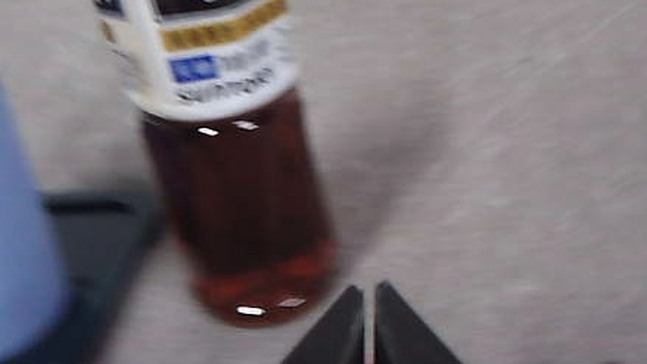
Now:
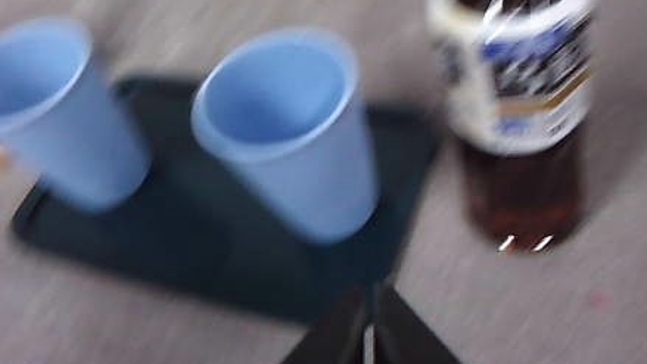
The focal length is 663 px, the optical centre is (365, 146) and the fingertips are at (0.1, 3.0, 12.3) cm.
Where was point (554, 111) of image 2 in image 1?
[245, 45]
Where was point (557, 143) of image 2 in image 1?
[262, 109]
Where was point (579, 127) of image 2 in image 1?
[294, 101]
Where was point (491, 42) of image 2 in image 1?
out of view
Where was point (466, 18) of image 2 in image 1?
out of view
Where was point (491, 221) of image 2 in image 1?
[219, 292]
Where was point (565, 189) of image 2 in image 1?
[304, 221]
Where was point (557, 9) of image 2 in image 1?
out of view
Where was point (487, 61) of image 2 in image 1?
out of view
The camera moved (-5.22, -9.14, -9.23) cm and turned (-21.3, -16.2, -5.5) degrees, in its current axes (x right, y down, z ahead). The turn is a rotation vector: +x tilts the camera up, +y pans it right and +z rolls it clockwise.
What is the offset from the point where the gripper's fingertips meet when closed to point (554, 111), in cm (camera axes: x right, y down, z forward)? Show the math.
In image 1: (245, 45)
Lens distortion: small
With the camera's turn undone = (245, 45) rotated by (21.3, 16.2, 5.5) degrees = (457, -239)
Shift in y = -239 - 111 = -350 px
Pixels from centre = -239 - 146 = -385 px
Depth = (focal length * move down - pixels from centre * move ahead) / shift = (663 * (-9.14) - (-385) * (-9.23)) / (-350) = (-6059.82 - 3553.55) / (-350) = -9613.37 / (-350) = 27.5 cm
Right of the camera = (x - centre x) * depth / focal length = (554 - 365) * 27.5 / 663 = 7.8 cm
Down from the camera = (y - centre y) * depth / focal length = (111 - 146) * 27.5 / 663 = -1.5 cm
Offset = (right, down, depth) - fingertips = (7.8, -1.5, 27.5) - (0.1, 3.0, 12.3) = (7.7, -4.5, 15.2) cm
Between the fingers? no
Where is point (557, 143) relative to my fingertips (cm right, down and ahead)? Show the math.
In image 1: (262, 109)
Lens distortion: small
With the camera's turn undone = (262, 109) rotated by (21.3, 16.2, 5.5) degrees = (469, -158)
Shift in y = -158 - 143 = -301 px
Pixels from centre = -158 - 146 = -304 px
Depth = (focal length * move down - pixels from centre * move ahead) / shift = (663 * (-9.14) - (-304) * (-9.23)) / (-301) = (-6059.82 - 2805.92) / (-301) = -8865.74 / (-301) = 29.5 cm
Right of the camera = (x - centre x) * depth / focal length = (557 - 365) * 29.5 / 663 = 8.5 cm
Down from the camera = (y - centre y) * depth / focal length = (143 - 146) * 29.5 / 663 = -0.1 cm
Offset = (right, down, depth) - fingertips = (8.5, -0.1, 29.5) - (0.1, 3.0, 12.3) = (8.4, -3.1, 17.2) cm
Between the fingers? no
